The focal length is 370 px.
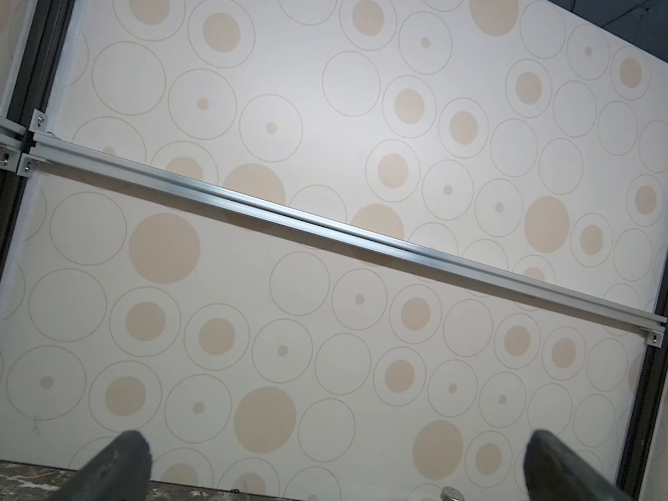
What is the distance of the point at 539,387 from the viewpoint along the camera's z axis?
0.759 m

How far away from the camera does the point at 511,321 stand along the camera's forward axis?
0.738 meters

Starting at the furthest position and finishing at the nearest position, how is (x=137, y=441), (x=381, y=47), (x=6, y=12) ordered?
(x=381, y=47) → (x=6, y=12) → (x=137, y=441)

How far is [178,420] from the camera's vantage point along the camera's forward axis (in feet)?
1.990

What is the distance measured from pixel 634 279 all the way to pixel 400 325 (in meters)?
0.530

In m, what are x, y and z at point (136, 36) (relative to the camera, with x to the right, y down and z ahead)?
(-0.305, -0.310, 0.567)

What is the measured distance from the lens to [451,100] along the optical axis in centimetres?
68.4

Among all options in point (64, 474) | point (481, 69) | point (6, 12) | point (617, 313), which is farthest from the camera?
point (617, 313)

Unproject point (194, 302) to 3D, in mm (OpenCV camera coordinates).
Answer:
(-225, 78, 607)

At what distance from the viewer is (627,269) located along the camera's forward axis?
0.789 m

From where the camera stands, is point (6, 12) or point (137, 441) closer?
point (137, 441)

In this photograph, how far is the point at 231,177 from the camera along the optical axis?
608mm

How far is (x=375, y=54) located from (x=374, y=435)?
640mm

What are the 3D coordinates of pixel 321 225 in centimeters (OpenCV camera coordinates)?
(-2.0, -3.9, 61.6)

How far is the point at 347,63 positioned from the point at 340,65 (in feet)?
0.046

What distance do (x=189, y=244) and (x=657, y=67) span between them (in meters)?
1.002

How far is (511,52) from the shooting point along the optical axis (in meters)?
0.706

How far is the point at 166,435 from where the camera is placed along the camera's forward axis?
602mm

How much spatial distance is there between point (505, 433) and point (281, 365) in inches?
18.38

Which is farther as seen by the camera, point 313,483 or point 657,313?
point 657,313

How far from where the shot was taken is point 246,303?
62.6 cm

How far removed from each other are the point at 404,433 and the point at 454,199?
0.418 metres
